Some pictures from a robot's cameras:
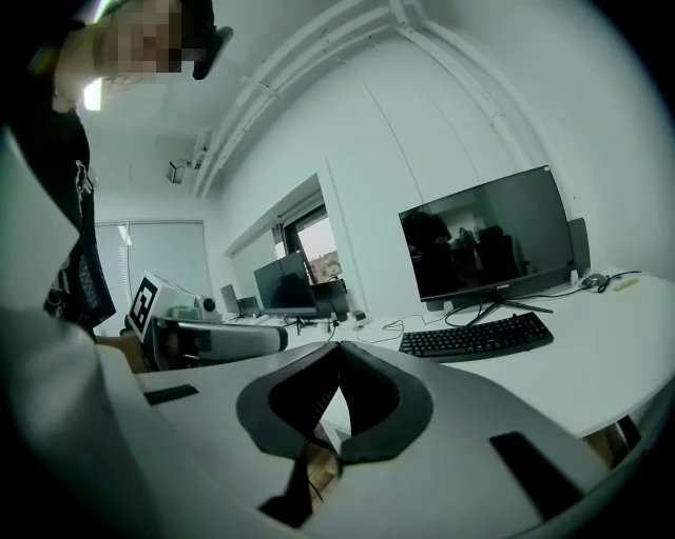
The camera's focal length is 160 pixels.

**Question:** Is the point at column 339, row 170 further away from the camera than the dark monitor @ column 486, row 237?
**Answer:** yes

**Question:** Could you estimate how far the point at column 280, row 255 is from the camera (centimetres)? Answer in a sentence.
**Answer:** It's roughly 169.3 cm from the lens.

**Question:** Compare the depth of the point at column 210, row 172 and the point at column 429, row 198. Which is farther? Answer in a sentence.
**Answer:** I'd go with the point at column 210, row 172.

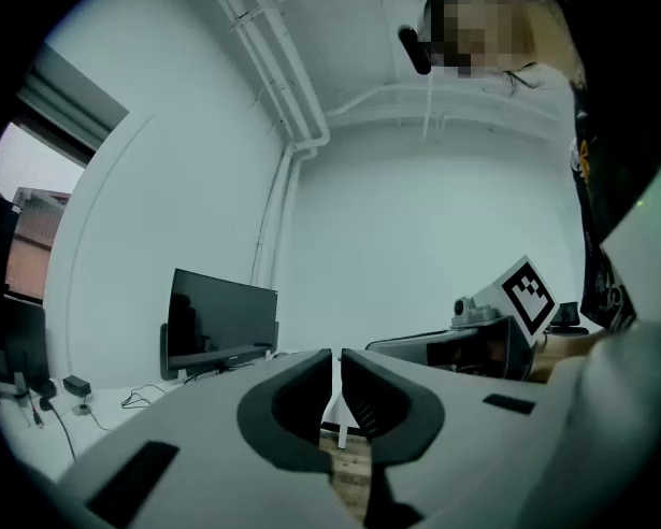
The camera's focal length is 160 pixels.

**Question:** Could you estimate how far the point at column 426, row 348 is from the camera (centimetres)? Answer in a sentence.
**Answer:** That's 11.3 cm.

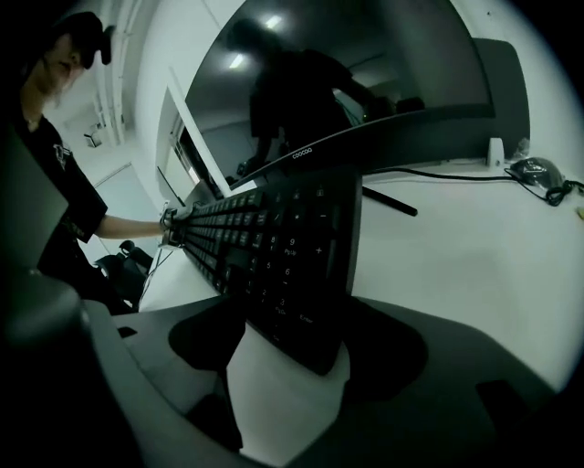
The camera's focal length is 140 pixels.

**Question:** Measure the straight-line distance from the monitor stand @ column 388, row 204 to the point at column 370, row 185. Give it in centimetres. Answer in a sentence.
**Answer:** I'd say 9.3 cm.

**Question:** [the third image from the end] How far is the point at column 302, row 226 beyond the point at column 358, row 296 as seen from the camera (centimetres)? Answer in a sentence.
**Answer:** The point at column 302, row 226 sits 66.0 cm further back.

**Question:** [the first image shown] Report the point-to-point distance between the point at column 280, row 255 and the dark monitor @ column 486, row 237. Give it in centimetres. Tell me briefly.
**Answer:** Roughly 170.1 cm in a straight line.

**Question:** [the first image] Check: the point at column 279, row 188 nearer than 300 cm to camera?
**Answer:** yes

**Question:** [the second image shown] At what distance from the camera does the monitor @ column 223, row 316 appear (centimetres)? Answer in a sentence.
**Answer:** The camera is 63.3 cm from the monitor @ column 223, row 316.

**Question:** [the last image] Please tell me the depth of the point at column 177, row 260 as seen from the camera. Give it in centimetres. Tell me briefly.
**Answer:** 42.1 cm or so.

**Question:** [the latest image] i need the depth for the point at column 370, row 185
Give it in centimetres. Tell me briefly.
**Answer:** Depth: 25.4 cm.

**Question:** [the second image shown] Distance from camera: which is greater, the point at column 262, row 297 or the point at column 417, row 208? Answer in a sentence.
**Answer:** That would be the point at column 417, row 208.

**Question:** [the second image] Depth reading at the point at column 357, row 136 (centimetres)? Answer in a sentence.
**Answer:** It's 174.2 cm away.

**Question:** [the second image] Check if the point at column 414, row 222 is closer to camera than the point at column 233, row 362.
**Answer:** no

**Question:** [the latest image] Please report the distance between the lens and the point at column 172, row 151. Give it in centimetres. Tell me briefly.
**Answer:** 121.8 cm or so.

